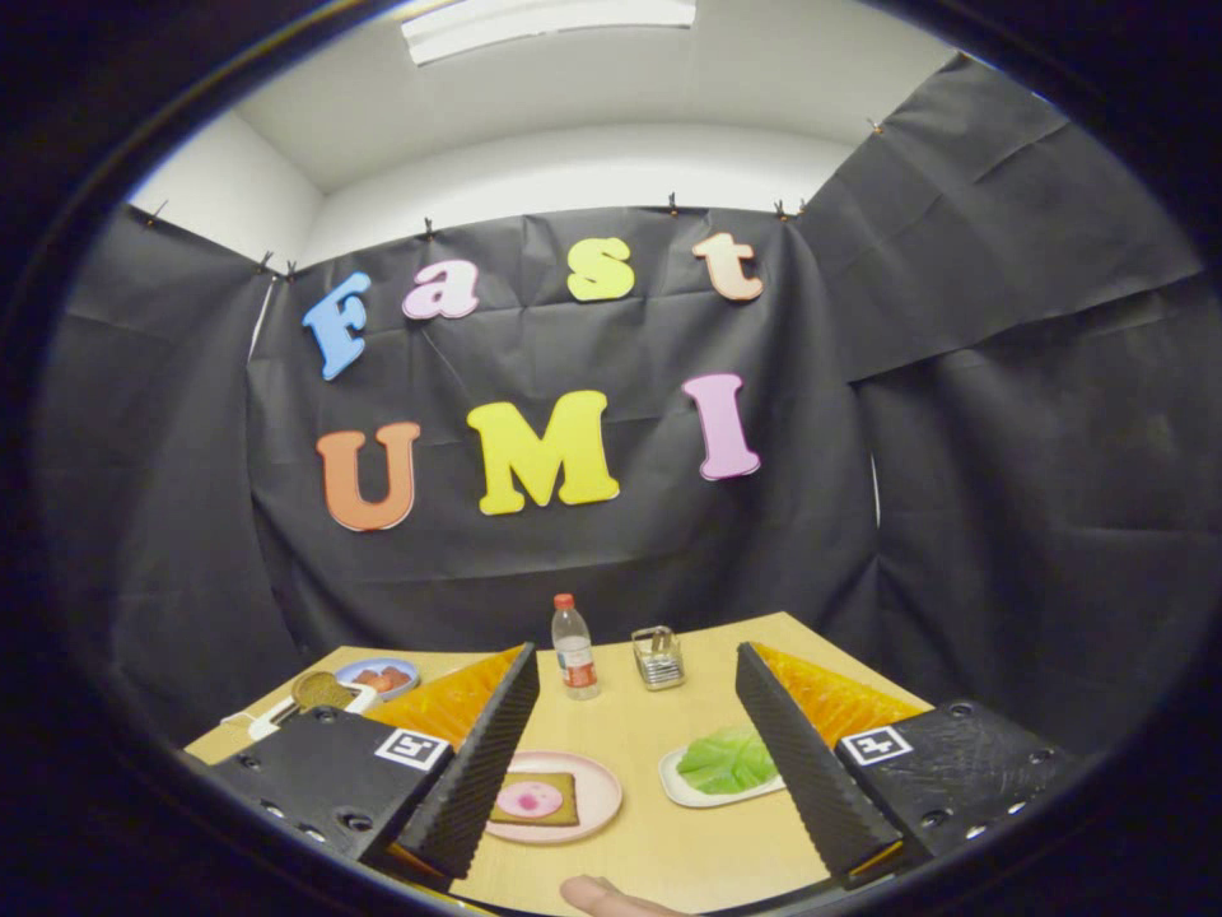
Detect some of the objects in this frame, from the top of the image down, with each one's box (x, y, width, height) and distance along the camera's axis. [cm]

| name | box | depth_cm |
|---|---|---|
| black curtain | [248, 209, 628, 449] | 105.5 |
| colorful foam letter | [691, 233, 73, 69] | 109.4 |
| colorful foam letter | [566, 238, 69, 64] | 105.2 |
| colorful foam letter | [402, 260, 77, 60] | 98.3 |
| colorful foam letter | [302, 271, 68, 110] | 90.3 |
| colorful foam letter | [682, 373, 78, 107] | 104.3 |
| colorful foam letter | [467, 390, 152, 125] | 100.6 |
| colorful foam letter | [316, 422, 104, 109] | 88.8 |
| plastic bottle | [551, 594, 49, 105] | 60.2 |

